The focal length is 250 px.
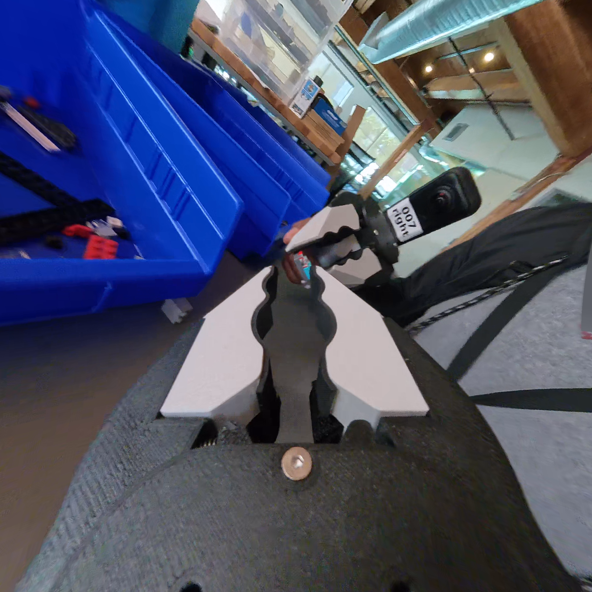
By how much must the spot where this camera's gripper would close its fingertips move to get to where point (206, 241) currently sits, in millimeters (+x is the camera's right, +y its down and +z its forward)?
(-63, -22, 21)

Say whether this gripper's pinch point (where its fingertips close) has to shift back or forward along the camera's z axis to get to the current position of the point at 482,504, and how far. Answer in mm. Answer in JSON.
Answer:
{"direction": "back", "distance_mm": 105}

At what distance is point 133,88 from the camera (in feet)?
0.660

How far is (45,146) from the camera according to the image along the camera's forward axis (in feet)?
0.695

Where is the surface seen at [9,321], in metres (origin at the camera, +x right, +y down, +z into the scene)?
(-0.123, 0.011, 0.107)

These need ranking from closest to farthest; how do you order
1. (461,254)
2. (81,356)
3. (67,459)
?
(67,459), (81,356), (461,254)

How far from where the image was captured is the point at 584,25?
244.6 centimetres

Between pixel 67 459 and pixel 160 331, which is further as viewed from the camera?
pixel 160 331

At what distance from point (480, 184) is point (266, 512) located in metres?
5.503

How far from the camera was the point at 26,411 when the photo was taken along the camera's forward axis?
4.50 inches

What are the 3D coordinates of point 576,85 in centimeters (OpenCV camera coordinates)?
(307.1, -230.5, 271.7)

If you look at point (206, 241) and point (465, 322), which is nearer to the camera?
point (206, 241)

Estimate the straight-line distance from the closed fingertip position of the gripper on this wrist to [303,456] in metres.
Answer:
0.112

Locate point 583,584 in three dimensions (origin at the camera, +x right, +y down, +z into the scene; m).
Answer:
(0.166, 0.166, 0.143)

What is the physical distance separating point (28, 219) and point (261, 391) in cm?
20.7

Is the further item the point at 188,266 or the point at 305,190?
the point at 305,190

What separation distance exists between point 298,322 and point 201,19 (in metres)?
1.533

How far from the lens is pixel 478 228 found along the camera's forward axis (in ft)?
11.885

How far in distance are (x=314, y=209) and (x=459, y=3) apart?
3492mm

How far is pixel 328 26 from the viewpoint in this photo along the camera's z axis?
3.803ft

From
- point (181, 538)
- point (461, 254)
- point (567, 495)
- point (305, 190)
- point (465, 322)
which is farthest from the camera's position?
point (305, 190)

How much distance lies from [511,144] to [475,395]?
550.8cm

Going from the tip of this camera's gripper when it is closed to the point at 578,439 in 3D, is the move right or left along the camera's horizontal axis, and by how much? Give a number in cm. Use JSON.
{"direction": "right", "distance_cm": 19.2}

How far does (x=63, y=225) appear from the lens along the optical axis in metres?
0.177

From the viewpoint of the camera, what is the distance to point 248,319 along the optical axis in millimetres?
94

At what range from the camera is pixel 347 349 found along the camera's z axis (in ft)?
0.267

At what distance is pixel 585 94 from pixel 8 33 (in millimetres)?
4746
